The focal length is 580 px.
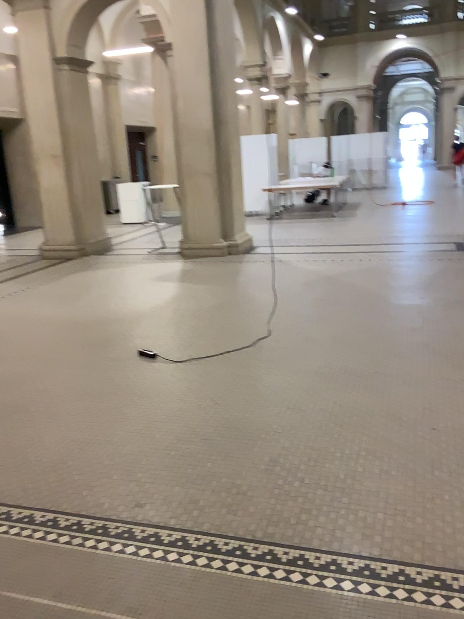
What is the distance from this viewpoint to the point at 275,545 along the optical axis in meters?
2.36

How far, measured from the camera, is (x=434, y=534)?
7.74ft

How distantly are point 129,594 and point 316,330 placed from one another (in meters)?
3.15

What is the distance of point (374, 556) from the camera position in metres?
2.26

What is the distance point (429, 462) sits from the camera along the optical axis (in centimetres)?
289

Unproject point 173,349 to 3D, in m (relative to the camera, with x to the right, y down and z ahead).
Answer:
(-0.48, 0.33, 4.77)

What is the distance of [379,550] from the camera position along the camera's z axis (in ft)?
7.50

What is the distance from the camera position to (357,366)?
164 inches

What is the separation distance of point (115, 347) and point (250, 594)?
3.07 meters

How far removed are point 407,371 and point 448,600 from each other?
7.00 ft

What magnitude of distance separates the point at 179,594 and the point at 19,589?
614mm

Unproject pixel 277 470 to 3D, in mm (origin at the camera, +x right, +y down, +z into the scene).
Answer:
(228, 800, 2907)

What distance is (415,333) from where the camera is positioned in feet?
15.5

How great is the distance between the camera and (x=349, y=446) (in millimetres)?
3100

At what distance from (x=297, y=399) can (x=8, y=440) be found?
1753mm

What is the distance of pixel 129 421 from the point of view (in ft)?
11.6

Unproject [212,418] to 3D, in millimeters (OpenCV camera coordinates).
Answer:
(-121, 659, 3527)

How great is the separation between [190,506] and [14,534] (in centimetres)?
77
